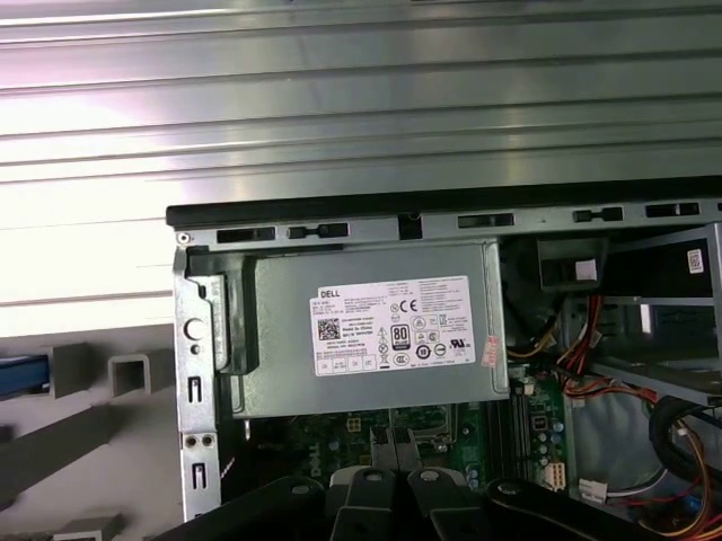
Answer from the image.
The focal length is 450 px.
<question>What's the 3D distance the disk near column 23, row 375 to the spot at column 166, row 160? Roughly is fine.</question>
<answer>Roughly 19 centimeters</answer>
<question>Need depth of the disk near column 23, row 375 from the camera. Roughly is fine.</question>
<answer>Roughly 30 centimeters</answer>
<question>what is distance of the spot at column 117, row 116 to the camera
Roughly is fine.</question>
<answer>Roughly 38 centimeters</answer>
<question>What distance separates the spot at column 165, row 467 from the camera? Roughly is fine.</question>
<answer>Roughly 36 centimeters</answer>
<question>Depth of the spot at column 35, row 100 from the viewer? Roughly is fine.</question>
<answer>Roughly 37 centimeters</answer>
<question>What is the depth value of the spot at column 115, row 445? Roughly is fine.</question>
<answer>Roughly 36 centimeters</answer>
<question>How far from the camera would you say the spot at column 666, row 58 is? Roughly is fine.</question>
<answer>Roughly 39 centimeters</answer>
